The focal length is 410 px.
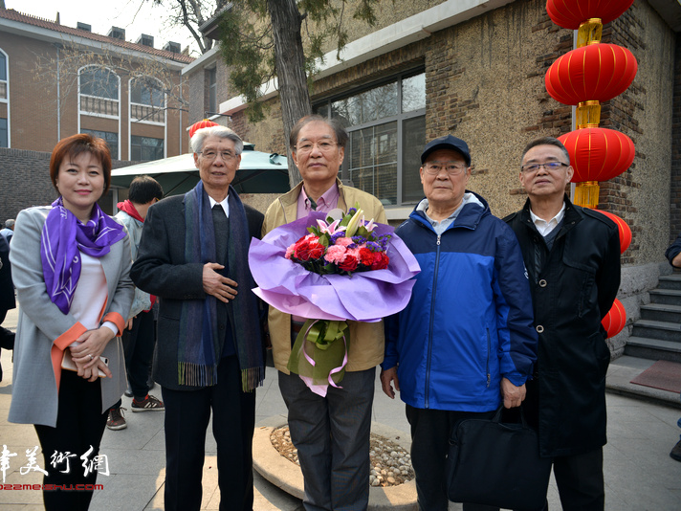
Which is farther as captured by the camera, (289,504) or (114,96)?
(114,96)

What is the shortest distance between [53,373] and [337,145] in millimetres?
1743

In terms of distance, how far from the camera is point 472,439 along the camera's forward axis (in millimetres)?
1878

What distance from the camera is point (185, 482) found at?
1.99m

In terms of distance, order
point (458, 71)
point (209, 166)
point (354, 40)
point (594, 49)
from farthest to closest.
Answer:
point (354, 40)
point (458, 71)
point (594, 49)
point (209, 166)

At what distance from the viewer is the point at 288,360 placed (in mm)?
1986

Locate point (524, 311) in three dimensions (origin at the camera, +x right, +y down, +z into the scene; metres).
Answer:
(0.84, 0.26, 1.91)

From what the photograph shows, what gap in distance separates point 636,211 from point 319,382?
5692 mm

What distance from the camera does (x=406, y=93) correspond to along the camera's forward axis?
736 cm

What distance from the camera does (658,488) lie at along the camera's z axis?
9.34 feet

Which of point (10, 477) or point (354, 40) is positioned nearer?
point (10, 477)

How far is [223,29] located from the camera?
4691 mm

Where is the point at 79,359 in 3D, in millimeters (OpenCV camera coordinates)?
(-1207, 481, 1862)

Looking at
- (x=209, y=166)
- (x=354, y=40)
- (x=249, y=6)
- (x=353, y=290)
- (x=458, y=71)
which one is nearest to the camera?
(x=353, y=290)

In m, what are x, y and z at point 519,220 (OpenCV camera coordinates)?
(0.96, -0.19, 2.23)

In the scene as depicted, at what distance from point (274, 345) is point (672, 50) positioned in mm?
7837

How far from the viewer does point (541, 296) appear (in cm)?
203

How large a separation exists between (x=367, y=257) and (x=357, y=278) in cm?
11

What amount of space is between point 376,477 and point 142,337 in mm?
2515

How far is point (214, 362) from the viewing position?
199 centimetres

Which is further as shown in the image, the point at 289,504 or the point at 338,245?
the point at 289,504

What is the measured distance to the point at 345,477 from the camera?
2.00 m

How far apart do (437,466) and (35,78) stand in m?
30.0
